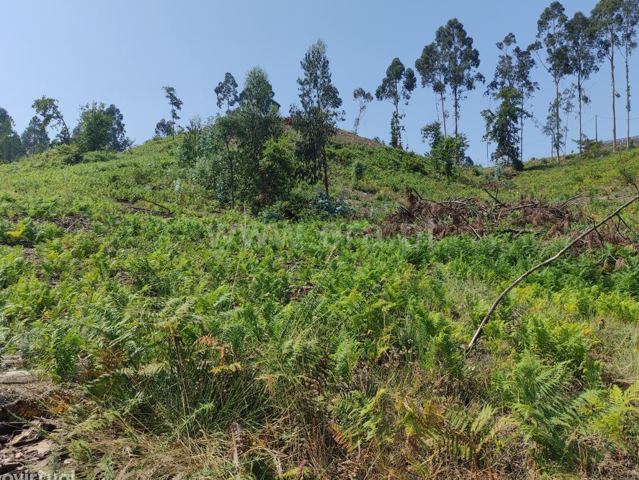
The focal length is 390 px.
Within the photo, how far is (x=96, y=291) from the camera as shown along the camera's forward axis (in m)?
4.32

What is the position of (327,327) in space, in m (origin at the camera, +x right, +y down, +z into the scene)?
(0.07, 0.71, 3.17)

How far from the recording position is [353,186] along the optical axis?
932 inches

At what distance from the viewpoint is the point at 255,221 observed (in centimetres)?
1243

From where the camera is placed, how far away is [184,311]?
2.61 metres

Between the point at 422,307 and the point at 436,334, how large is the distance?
1.45 ft

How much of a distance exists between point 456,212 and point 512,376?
819 centimetres

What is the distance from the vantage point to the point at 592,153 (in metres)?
36.9

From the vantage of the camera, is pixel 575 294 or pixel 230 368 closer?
pixel 230 368

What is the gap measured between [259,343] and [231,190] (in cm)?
1495

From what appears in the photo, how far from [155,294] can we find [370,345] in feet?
9.39

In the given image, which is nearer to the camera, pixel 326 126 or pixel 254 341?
pixel 254 341

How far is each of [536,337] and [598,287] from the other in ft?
11.8

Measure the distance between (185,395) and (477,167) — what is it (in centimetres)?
4002

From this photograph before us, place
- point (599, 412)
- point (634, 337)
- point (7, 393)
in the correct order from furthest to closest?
point (634, 337)
point (7, 393)
point (599, 412)

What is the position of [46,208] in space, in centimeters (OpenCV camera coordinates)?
(-679, -79, 971)

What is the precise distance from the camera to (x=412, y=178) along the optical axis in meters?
29.1

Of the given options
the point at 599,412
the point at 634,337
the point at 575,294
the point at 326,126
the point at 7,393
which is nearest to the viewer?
the point at 599,412

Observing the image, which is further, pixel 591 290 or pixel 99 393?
pixel 591 290

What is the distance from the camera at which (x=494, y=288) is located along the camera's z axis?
5.42 m

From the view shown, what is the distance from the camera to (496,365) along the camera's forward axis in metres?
2.93

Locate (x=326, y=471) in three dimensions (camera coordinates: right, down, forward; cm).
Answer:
(4, 121, 204)

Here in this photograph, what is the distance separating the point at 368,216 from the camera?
15064 mm
